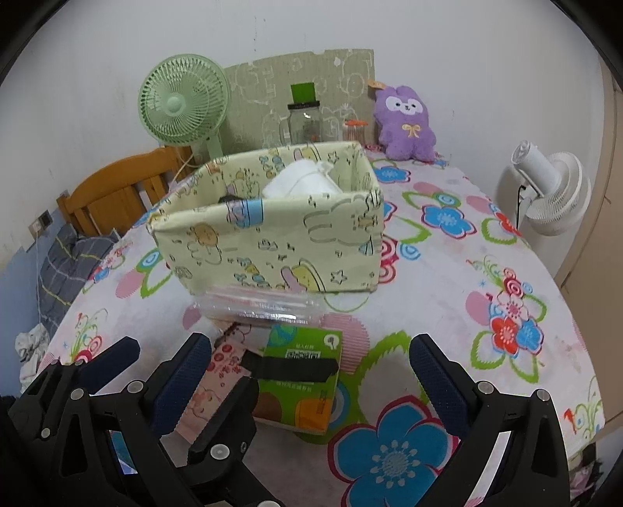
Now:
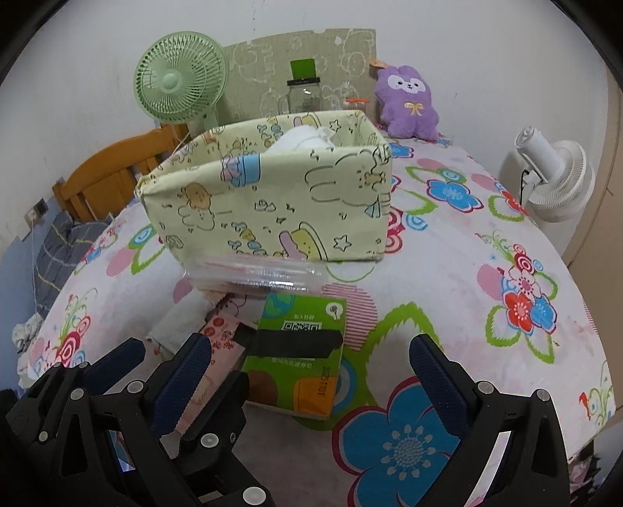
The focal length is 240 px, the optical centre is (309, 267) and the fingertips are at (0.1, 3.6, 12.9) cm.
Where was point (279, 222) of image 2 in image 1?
[280, 259]
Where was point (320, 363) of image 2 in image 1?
[318, 386]
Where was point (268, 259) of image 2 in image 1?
[271, 292]
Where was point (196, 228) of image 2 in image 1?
[204, 262]
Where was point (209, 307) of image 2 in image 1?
[217, 334]
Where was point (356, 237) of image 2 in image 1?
[351, 272]
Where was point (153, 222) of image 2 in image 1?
[162, 253]
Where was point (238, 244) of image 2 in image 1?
[243, 277]
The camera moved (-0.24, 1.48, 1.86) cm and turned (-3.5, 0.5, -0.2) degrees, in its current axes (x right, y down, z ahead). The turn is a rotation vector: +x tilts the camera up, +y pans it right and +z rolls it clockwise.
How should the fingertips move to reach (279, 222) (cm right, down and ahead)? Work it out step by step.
Same point in image 1: (280, 259)
Lens distortion: small
With the camera's turn undone = (280, 259) rotated by (3.5, -0.5, 0.2) degrees = (278, 244)
Parallax in y = 244 - 222 = 22 px
Pixels from centre = 244 - 267 = -23 px
Depth = (focal length * move down - pixels from centre * move ahead) / parallax = (240 * 1.48 - (-23) * 1.86) / 22 = (355.2 - (-42.78)) / 22 = 397.98 / 22 = 18.1 cm
Right of the camera = (x - centre x) * depth / focal length = (279 - 309) * 18.1 / 240 = -2.3 cm
Down from the camera = (y - centre y) * depth / focal length = (222 - 267) * 18.1 / 240 = -3.4 cm
From the fingertips = (right, down, depth) - fingertips = (-2.3, -3.4, 18.1) - (0.1, 3.6, 12.9) = (-2.4, -7.0, 5.2) cm
Between the fingers? no
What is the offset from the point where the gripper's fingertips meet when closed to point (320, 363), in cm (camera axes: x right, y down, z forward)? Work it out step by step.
Same point in image 1: (318, 386)
Lens distortion: small
With the camera's turn undone = (318, 386) rotated by (3.5, -0.5, 0.2) degrees = (315, 368)
Parallax in x = 315 - 320 = -5 px, too small to triangulate
Estimated depth: about 12.0 cm
Right of the camera: about 0.5 cm
Down from the camera: about 5.1 cm
From the fingertips = (right, down, depth) - fingertips = (0.5, 5.1, 12.0) - (0.1, 3.6, 12.9) = (0.4, 1.5, -0.9) cm
Between the fingers? maybe
